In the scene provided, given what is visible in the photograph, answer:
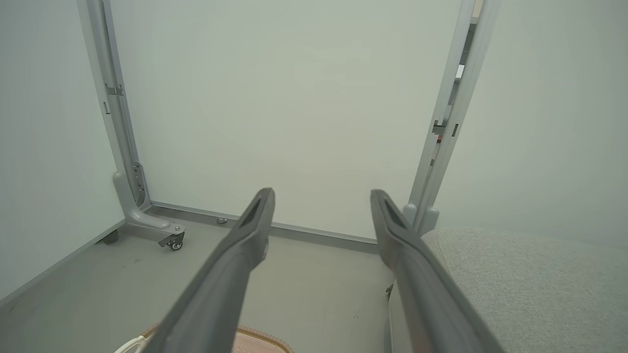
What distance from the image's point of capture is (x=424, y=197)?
72.6 cm

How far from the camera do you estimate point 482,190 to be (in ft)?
2.242

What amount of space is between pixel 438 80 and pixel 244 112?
21.16 inches

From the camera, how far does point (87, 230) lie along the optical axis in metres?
0.664

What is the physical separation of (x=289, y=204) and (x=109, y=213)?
55.8 cm

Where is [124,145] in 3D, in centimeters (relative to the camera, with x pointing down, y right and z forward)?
(-9.9, -62.6, 77.8)

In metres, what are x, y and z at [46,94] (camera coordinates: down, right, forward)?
(-0.187, -0.614, 0.516)

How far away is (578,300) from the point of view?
28.8cm

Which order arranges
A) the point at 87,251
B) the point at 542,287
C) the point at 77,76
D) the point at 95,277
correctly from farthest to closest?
the point at 87,251
the point at 95,277
the point at 77,76
the point at 542,287

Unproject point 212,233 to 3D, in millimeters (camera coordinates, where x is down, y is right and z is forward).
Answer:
(213, -376, 887)

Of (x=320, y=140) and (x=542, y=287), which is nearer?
(x=542, y=287)

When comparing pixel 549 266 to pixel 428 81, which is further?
pixel 428 81

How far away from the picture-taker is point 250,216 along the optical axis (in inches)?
3.90

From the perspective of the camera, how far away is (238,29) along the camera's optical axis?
628 mm

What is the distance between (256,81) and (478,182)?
0.690 meters

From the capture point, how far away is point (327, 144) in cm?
71.5

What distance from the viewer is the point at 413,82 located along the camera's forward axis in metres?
0.615

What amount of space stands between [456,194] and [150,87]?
38.60 inches

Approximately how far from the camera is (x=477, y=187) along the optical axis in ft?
2.240

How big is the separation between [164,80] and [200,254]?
21.95 inches

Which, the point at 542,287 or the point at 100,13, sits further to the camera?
the point at 100,13

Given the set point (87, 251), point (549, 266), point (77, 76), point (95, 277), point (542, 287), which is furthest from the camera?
point (87, 251)

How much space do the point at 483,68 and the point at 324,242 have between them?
706 millimetres
